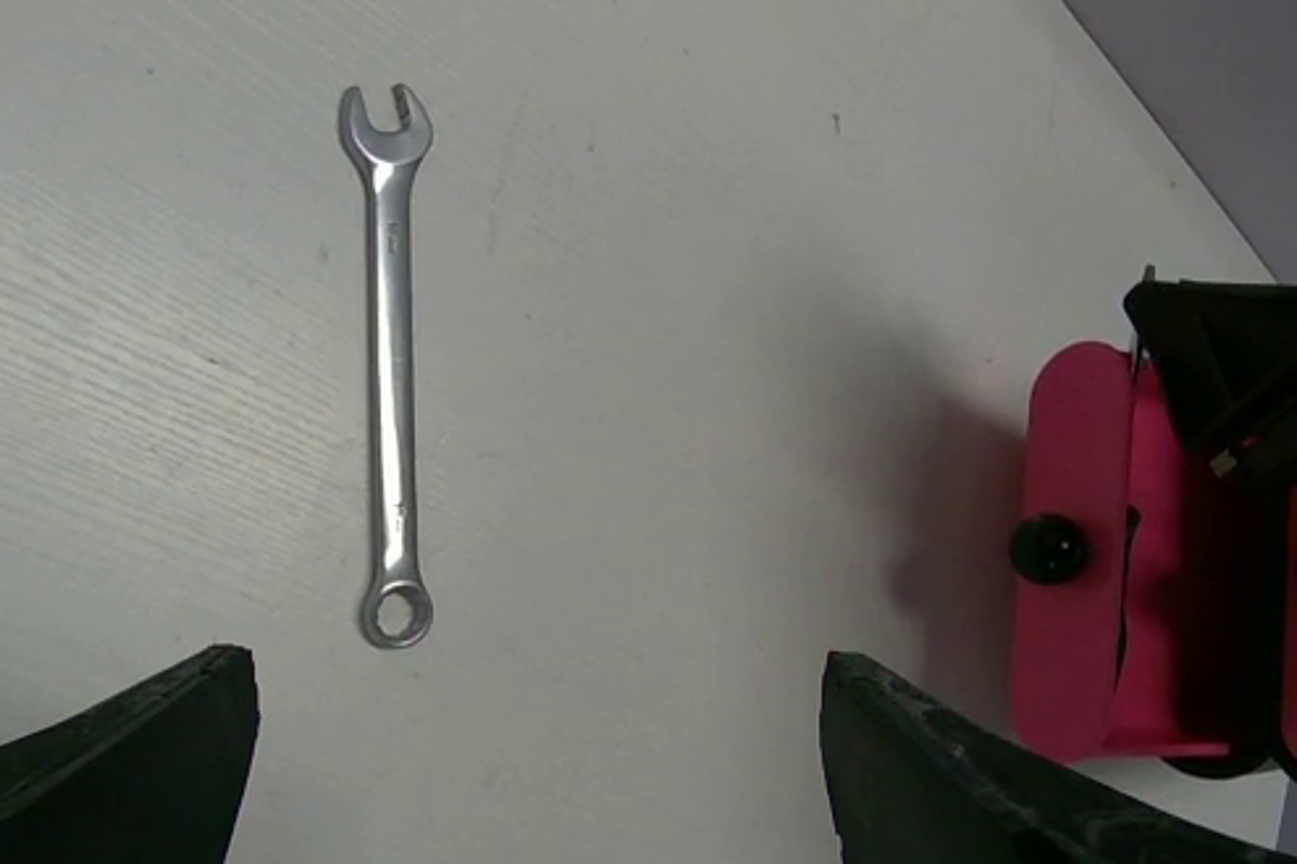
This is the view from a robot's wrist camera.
What's the round black knob near 1048,544's width?
(A) 30 mm
(B) 88 mm
(C) 51 mm

(A) 30 mm

Do you think the wrench or the round black knob near 1048,544 is closer to the camera?
(A) the round black knob
(B) the wrench

(B) the wrench

